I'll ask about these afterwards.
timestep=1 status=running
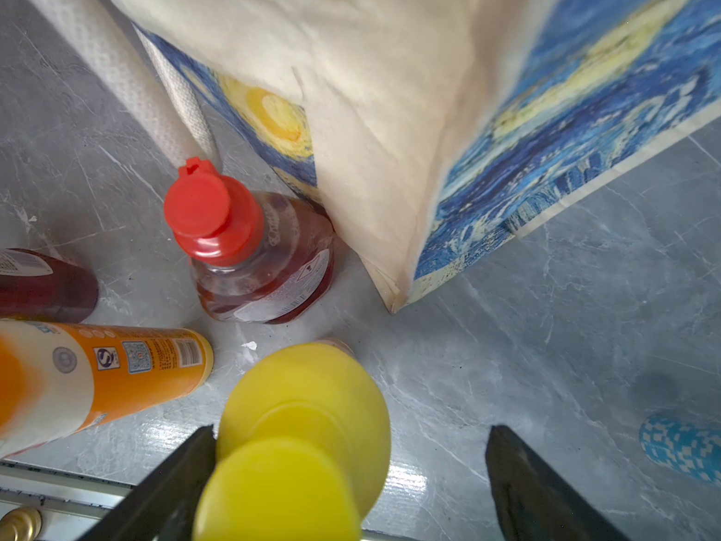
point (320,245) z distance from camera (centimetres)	18.8
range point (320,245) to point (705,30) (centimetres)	16.4
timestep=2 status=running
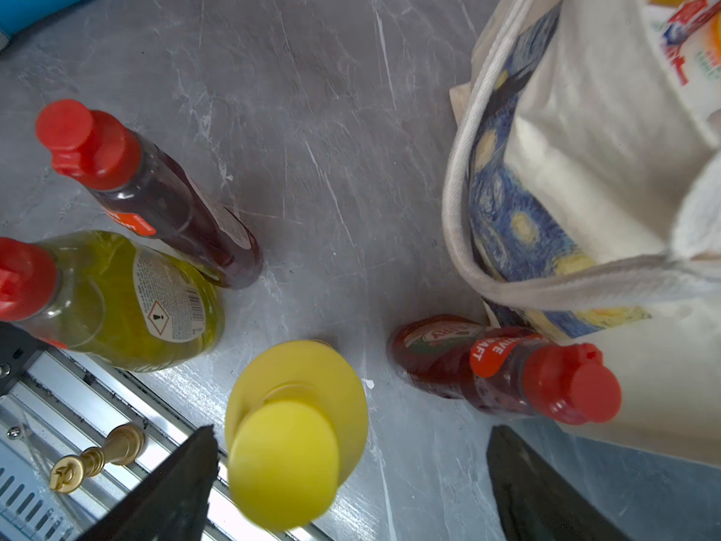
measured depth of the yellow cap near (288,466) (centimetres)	7.6
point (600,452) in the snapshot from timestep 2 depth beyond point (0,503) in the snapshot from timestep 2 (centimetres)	7.1
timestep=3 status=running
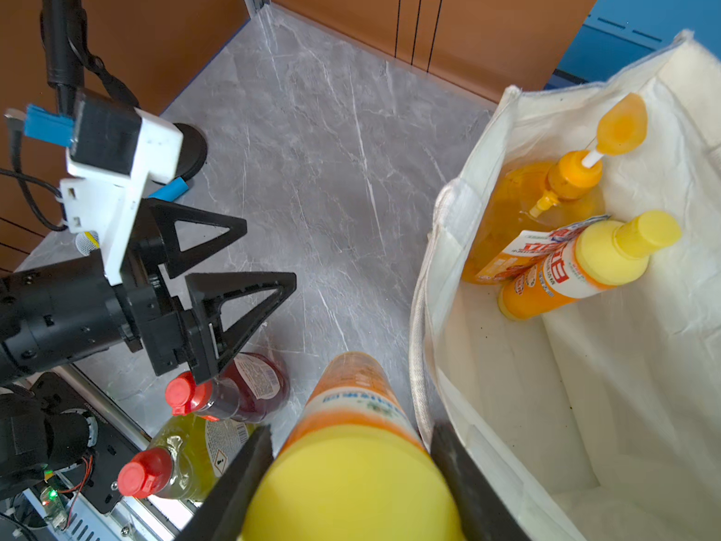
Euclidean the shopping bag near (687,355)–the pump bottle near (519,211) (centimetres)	16.1
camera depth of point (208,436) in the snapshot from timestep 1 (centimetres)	9.1
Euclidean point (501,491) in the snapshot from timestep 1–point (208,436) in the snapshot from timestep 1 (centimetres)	8.6
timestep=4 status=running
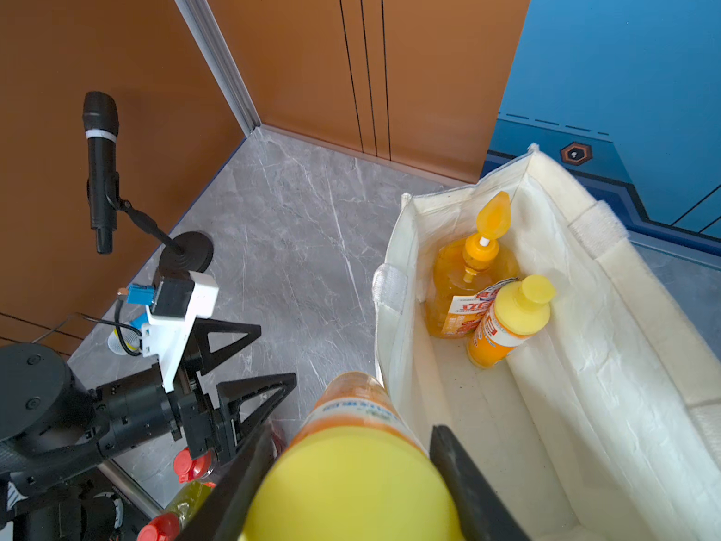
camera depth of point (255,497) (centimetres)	6.6
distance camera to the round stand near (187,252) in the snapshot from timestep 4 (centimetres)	65.3
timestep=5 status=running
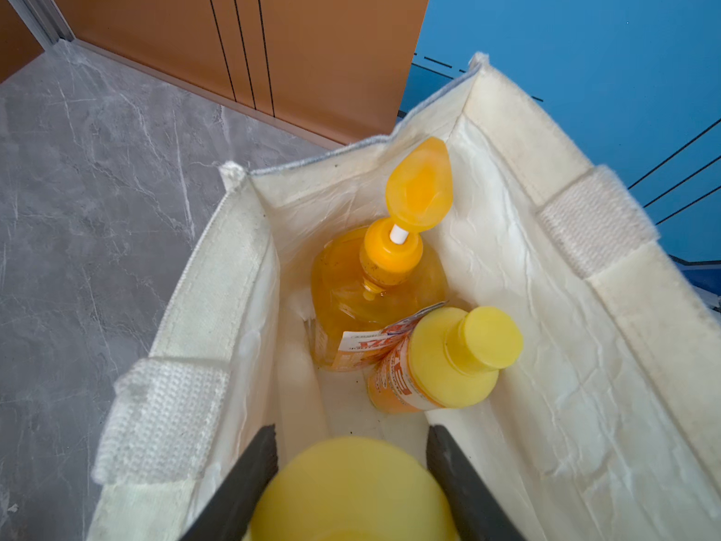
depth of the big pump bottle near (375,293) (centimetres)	20.0
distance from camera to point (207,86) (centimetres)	53.2
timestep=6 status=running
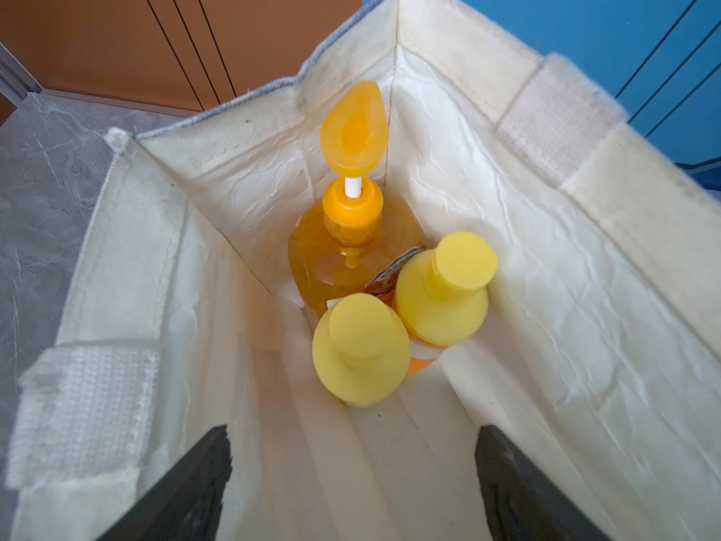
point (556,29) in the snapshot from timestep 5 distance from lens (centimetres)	31.6
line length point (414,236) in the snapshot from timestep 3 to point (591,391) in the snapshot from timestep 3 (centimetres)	28.9
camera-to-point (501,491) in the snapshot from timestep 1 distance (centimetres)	9.0
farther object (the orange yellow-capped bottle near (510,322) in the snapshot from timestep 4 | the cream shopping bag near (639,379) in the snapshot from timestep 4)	orange yellow-capped bottle
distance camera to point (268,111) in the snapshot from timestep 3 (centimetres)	57.9
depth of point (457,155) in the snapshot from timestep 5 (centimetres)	19.4
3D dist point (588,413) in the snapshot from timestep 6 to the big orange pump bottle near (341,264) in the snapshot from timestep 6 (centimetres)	14.4
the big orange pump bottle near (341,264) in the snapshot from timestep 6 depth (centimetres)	19.7
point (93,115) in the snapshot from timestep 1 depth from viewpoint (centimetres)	32.4
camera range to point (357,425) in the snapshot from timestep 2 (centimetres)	11.5
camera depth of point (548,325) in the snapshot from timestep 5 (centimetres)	16.3
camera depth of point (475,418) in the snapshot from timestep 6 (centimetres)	32.4
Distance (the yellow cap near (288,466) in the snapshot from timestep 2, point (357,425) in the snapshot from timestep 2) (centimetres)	4.3
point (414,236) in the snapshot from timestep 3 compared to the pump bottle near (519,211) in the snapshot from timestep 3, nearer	pump bottle near (519,211) in the snapshot from timestep 3
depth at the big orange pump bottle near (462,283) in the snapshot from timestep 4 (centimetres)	36.6
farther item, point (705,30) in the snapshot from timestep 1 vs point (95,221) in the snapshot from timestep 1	point (95,221) in the snapshot from timestep 1
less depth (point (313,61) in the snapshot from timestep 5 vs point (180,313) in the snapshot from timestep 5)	point (180,313) in the snapshot from timestep 5
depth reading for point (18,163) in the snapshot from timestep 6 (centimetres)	46.7
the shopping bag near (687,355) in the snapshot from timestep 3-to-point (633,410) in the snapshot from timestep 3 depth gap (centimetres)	7.1
